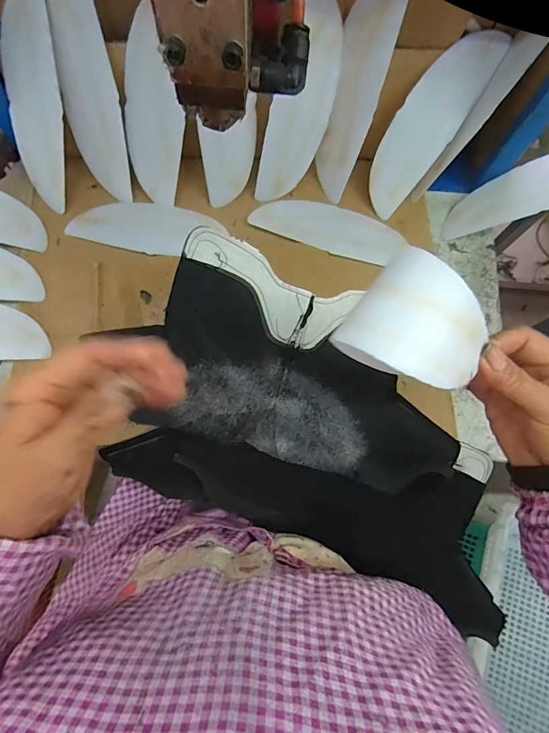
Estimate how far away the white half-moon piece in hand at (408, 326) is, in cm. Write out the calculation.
Edges: (368, 289), (475, 374)
Actual span ≈ 8.7 cm
Span in the image = √((475 - 368)² + (374 - 289)²) = 137 px
Focal length ≈ 390 px
Distance from the camera = focal length × actual span / span in the image = 390 × 8.7 / 137 = 24.8 cm
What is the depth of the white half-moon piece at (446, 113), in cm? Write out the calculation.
Edges: (492, 30), (374, 212)
Actual span ≈ 26.4 cm
Span in the image = √((492 - 374)² + (212 - 30)²) = 217 px
Distance from the camera = focal length × actual span / span in the image = 390 × 26.4 / 217 = 47.4 cm
